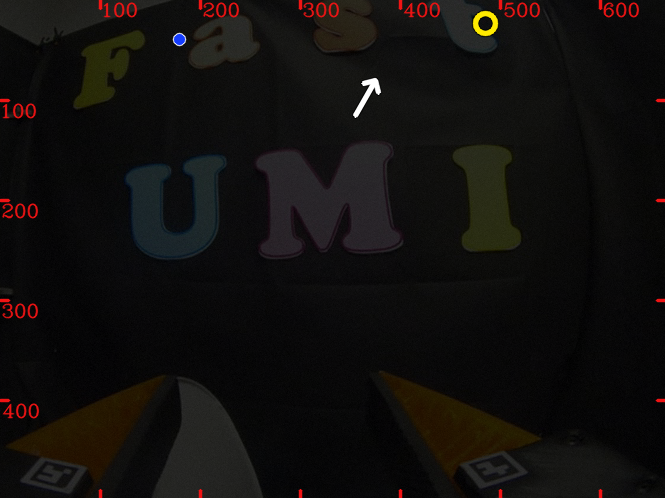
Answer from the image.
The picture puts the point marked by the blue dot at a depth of 42.8 inches.
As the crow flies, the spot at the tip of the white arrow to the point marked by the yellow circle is 21.0 inches.
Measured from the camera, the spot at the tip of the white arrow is 40.9 inches away.
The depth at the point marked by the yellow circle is 41.8 inches.
